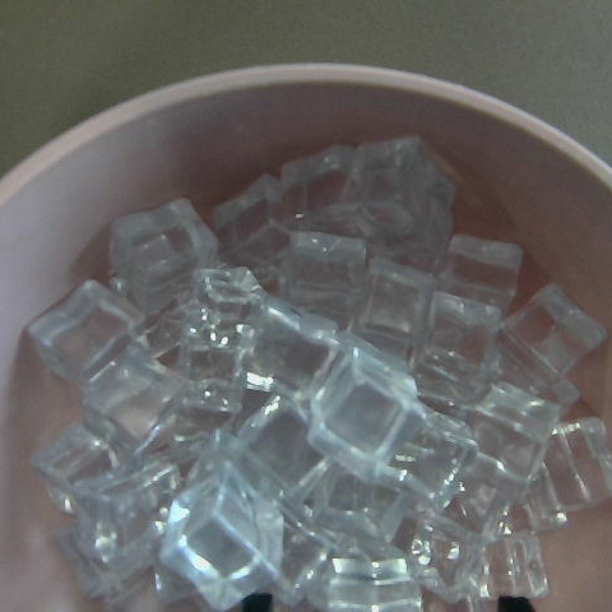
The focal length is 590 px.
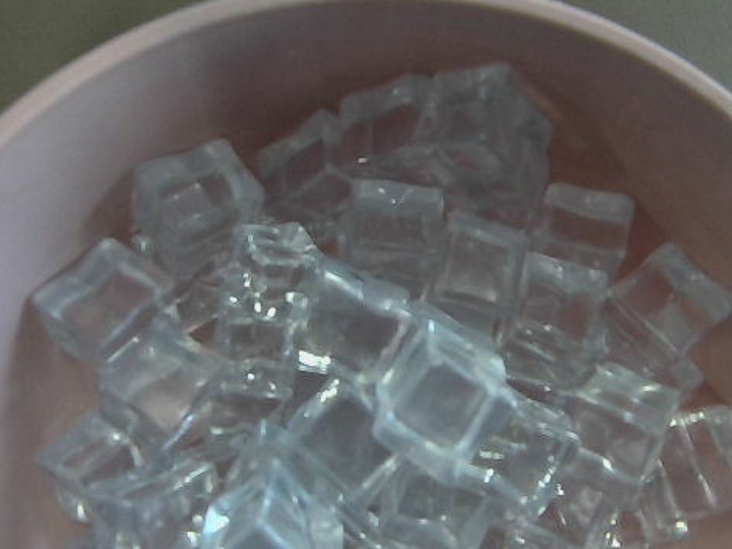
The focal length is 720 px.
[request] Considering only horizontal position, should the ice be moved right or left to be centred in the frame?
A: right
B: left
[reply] A
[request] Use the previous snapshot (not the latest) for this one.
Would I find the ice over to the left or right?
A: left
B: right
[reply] A
